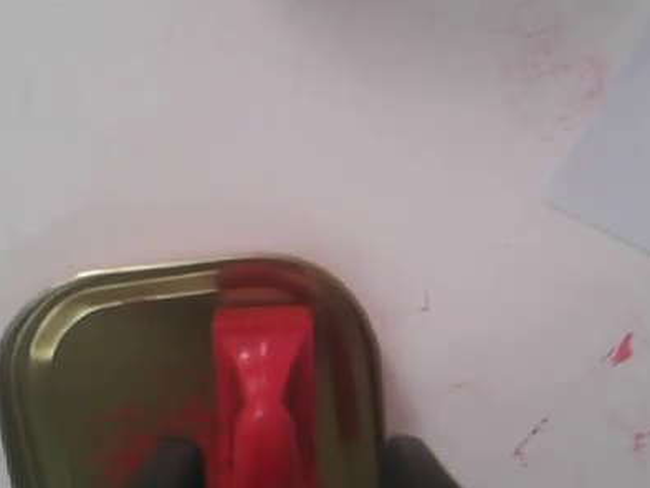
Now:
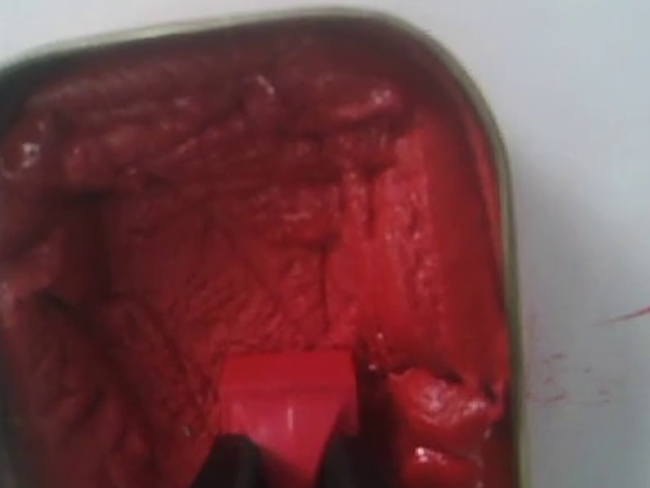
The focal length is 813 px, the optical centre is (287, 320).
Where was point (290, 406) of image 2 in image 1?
moved
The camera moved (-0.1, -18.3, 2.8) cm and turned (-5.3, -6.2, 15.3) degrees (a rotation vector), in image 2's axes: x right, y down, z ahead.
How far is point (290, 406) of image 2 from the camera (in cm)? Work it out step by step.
Match in image 1: it moved, so can't triangulate
Depth by eye ≈ 11.2 cm
